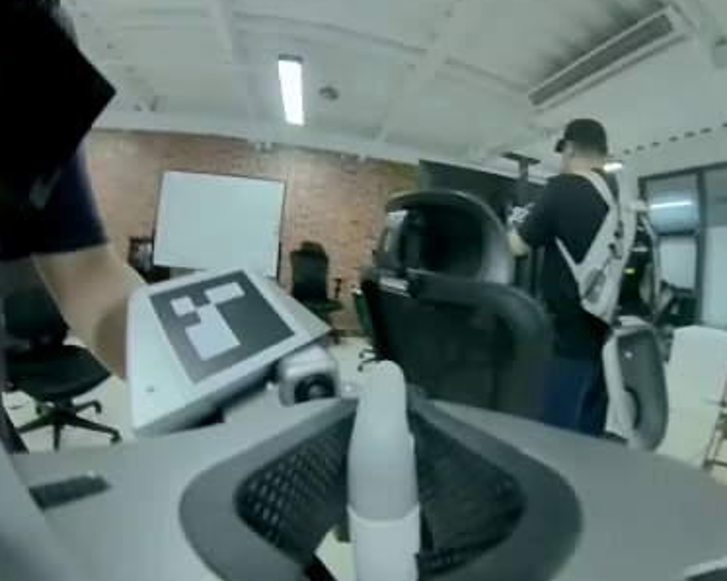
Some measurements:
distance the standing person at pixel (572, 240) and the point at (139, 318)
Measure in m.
1.16
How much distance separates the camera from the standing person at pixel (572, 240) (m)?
0.89
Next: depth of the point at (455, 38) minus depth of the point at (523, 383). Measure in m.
1.20
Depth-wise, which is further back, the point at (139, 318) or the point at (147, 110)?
point at (147, 110)
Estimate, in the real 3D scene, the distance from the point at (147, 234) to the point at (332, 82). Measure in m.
3.01
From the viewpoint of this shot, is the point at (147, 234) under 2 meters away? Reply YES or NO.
NO
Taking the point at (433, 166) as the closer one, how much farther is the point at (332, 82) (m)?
1.00
